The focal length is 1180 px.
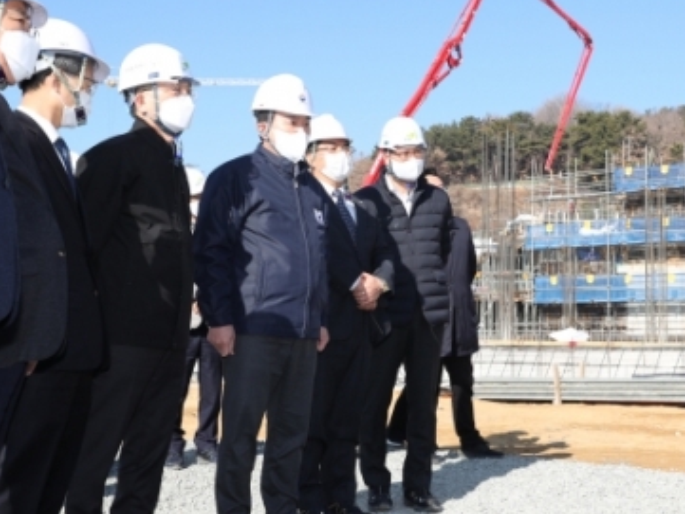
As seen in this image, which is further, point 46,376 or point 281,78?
point 281,78

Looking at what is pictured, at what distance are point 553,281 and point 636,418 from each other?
1175 inches

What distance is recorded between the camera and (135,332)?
4782mm

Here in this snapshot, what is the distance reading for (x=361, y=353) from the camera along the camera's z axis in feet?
22.1

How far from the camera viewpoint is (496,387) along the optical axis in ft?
64.7

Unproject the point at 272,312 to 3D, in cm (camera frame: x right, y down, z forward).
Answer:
(-32, 25, 539)

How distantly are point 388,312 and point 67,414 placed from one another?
125 inches

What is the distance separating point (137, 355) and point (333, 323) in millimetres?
1846

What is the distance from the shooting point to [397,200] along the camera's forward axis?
7.54m

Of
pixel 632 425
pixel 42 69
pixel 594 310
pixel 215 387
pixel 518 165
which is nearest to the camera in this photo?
pixel 42 69

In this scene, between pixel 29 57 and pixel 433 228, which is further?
pixel 433 228

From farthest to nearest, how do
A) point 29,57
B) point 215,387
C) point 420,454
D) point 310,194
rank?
point 215,387 > point 420,454 > point 310,194 > point 29,57

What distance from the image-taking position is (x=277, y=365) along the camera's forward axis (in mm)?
5453

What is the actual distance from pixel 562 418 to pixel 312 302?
1150 cm

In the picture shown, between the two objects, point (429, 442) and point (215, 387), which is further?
point (215, 387)

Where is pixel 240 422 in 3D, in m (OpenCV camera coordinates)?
(-0.46, 0.75, 5.34)

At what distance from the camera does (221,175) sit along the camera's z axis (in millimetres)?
5630

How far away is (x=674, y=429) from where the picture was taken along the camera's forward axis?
15.0 metres

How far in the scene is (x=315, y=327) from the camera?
18.2ft

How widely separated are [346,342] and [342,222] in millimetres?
678

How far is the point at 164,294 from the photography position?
4894 mm

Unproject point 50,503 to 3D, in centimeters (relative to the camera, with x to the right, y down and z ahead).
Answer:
(-106, 89, 432)

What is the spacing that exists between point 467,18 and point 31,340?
52.5 m
